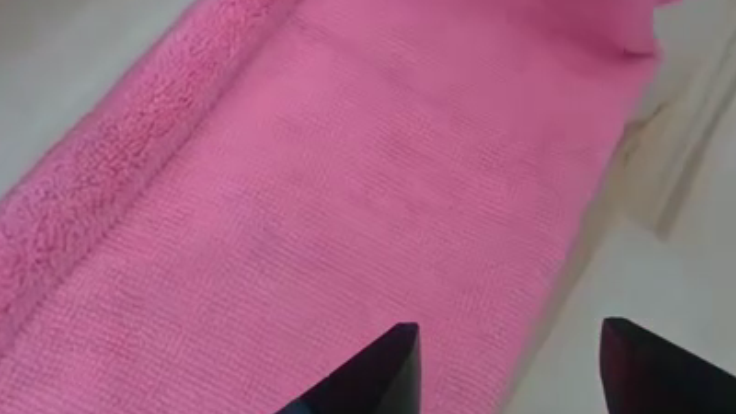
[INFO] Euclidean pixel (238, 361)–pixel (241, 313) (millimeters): 14
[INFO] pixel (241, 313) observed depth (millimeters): 184
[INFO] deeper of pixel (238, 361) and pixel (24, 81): pixel (24, 81)
